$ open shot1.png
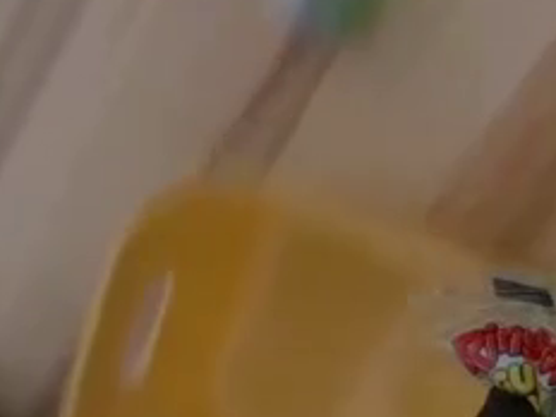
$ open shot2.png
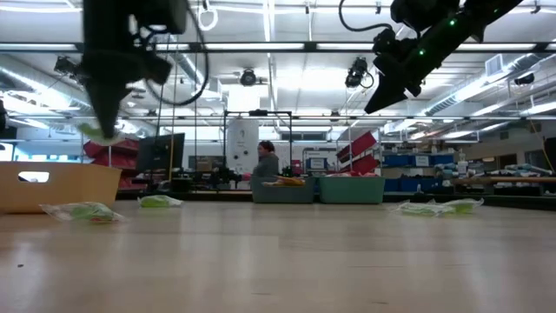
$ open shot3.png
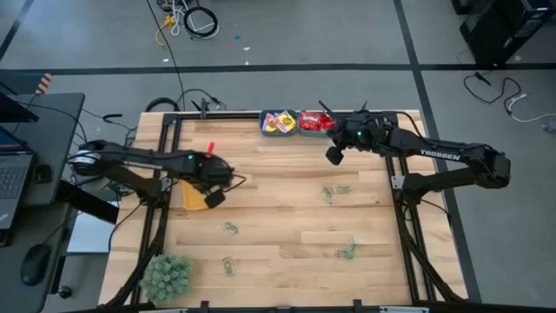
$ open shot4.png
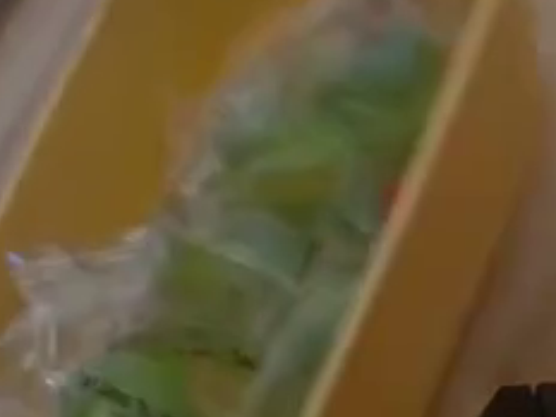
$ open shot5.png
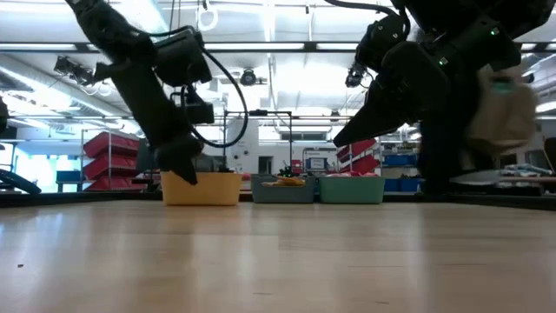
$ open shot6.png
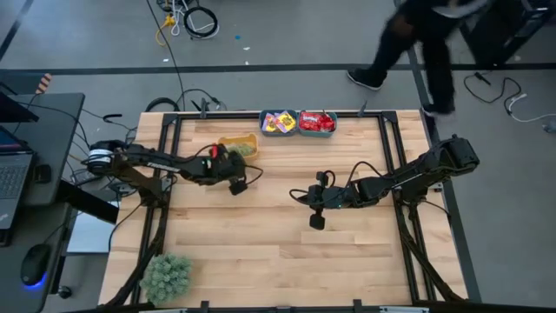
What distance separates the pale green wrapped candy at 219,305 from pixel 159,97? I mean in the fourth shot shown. Roughly 6.1 centimeters in a straight line.
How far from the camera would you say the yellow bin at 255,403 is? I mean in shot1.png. Roughly 22.8 centimeters from the viewpoint.
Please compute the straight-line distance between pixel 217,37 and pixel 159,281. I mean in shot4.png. I'd say 6.4 centimeters.
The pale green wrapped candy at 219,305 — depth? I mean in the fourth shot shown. About 15.3 centimeters from the camera.
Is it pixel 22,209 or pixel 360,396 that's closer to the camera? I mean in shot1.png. Should be pixel 360,396.
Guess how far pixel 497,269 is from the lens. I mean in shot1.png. Estimated at 20.4 centimeters.
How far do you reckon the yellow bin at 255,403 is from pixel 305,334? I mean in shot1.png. That's roughly 2.6 centimeters.
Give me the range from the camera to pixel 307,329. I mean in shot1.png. Somewhere near 22.1 centimeters.
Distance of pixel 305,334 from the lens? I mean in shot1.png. Roughly 22.1 centimeters.
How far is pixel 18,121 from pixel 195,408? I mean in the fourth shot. About 13.2 centimeters apart.
